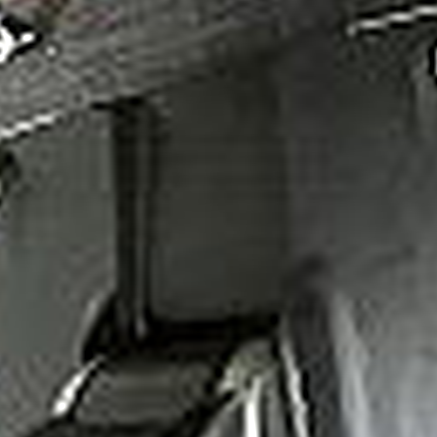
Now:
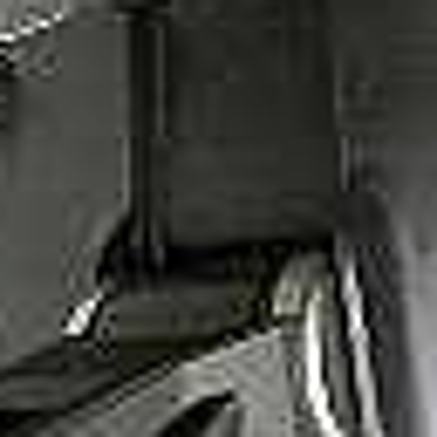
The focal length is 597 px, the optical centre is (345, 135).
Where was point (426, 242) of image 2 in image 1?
[364, 323]
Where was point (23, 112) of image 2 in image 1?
[25, 203]
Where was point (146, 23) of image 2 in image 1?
[128, 119]
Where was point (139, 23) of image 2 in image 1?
[122, 119]
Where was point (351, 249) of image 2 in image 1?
[291, 337]
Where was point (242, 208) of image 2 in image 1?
[212, 287]
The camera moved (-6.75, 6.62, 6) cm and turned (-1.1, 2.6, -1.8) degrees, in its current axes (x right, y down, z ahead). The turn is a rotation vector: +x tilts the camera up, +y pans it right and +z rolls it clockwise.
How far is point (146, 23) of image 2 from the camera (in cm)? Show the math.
Match in image 1: (128, 119)
Lens distortion: small
Without the rotation = (128, 119) rotated by (1.1, -2.6, 1.8) degrees = (97, 100)
Shift in y = 100 - 23 = 77 px
Pixels from centre = 100 - 135 = -35 px
Depth = (focal length · move down - pixels from centre · move ahead) / shift = (597 · 6.62 - (-35) · 6) / 77 = (3952.14 - (-210)) / 77 = 4162.14 / 77 = 54.1 cm
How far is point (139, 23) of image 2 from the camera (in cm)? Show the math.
Match in image 1: (122, 119)
Lens distortion: small
Without the rotation = (122, 119) rotated by (1.1, -2.6, 1.8) degrees = (91, 100)
Shift in y = 100 - 23 = 77 px
Pixels from centre = 100 - 135 = -35 px
Depth = (focal length · move down - pixels from centre · move ahead) / shift = (597 · 6.62 - (-35) · 6) / 77 = (3952.14 - (-210)) / 77 = 4162.14 / 77 = 54.1 cm
